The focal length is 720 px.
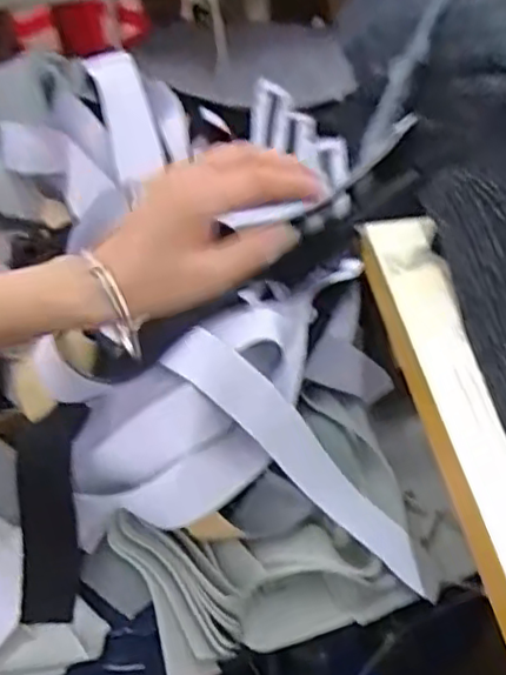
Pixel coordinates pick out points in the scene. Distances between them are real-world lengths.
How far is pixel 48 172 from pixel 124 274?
498mm

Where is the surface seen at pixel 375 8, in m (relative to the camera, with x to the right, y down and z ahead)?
(0.163, -0.418, 1.011)

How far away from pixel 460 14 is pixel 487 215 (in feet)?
1.68

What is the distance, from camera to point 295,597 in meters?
0.62

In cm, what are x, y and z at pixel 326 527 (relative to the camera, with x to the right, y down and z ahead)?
(6.8, 17.7, 64.4)

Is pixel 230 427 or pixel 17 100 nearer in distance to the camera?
pixel 230 427

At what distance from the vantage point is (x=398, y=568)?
0.60 metres

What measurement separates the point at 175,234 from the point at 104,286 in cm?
5.1

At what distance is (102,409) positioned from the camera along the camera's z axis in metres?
0.63

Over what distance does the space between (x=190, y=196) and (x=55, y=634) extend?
41.6 centimetres

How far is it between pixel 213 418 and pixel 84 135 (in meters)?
0.44

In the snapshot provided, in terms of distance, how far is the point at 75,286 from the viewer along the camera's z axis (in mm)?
416

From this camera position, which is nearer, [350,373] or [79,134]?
[350,373]

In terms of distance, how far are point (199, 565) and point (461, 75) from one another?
652mm

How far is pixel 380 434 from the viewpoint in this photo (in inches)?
30.00

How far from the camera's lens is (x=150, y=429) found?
58.5 centimetres

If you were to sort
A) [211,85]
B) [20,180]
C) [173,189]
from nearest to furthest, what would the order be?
1. [173,189]
2. [20,180]
3. [211,85]

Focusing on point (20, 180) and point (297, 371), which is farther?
point (20, 180)

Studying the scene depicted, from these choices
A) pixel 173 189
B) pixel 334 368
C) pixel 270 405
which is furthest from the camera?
pixel 334 368

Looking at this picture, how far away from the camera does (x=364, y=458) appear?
2.313 feet

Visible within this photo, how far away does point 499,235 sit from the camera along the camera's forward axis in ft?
1.71

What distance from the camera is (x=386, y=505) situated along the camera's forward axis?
701 millimetres

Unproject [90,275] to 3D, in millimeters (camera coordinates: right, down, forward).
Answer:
(-90, -32, 417)
